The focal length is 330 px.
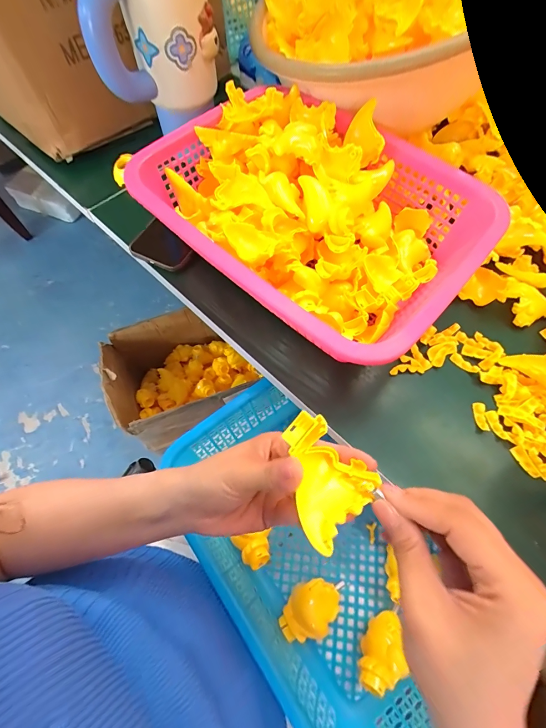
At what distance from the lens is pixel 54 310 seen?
143.8 cm

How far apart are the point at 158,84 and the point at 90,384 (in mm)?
1028

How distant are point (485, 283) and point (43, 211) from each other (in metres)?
1.952

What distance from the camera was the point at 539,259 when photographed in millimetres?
428

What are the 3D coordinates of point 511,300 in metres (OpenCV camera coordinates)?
(0.266, -0.071, 0.372)

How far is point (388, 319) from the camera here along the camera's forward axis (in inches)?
13.19

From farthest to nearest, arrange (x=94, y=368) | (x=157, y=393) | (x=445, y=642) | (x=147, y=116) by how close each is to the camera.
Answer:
(x=94, y=368) → (x=157, y=393) → (x=147, y=116) → (x=445, y=642)

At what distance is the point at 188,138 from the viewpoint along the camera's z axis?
1.266 feet

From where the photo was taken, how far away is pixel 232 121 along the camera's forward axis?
0.401m

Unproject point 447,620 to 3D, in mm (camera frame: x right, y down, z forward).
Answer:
(84, 124, 161)

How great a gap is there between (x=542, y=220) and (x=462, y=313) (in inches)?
6.60

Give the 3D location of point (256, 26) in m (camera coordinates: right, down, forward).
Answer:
(-0.023, -0.469, 0.465)

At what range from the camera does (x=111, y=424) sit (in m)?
1.153

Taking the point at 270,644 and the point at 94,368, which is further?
the point at 94,368

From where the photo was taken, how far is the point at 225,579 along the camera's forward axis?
340 mm

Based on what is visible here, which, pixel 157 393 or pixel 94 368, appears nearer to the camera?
pixel 157 393

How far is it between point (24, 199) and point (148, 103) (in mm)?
1490

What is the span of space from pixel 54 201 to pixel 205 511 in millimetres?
1814

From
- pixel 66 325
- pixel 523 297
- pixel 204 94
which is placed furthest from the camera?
pixel 66 325

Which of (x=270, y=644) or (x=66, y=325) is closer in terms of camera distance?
(x=270, y=644)

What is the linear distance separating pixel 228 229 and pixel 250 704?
424 millimetres

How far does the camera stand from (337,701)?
0.336m

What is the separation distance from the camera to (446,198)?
0.379 metres
